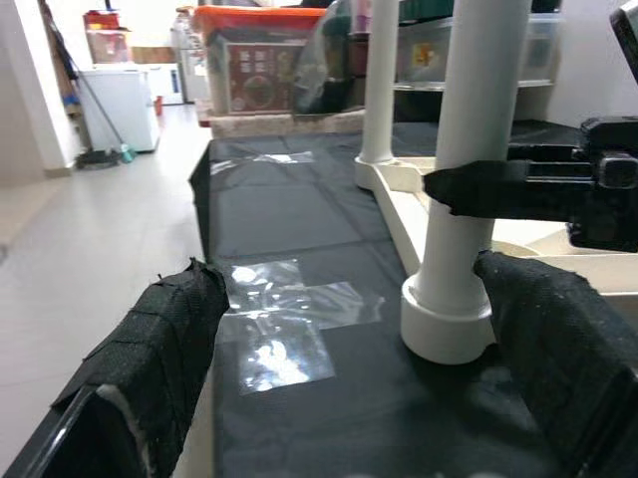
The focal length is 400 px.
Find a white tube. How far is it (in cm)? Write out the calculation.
Pixel: (384, 35)
Edges: (366, 80), (393, 83)
Size in the image = √((393 - 366)² + (83 - 80)²) = 27 px
Physical size ≈ 3.5 cm
Distance = focal length × physical size / size in the image = 400 × 3.5 / 27 = 51.9 cm
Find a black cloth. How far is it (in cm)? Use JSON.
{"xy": [397, 413], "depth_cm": 21.0}
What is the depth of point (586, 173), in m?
0.17
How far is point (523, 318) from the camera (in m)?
0.08
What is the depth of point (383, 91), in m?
0.53
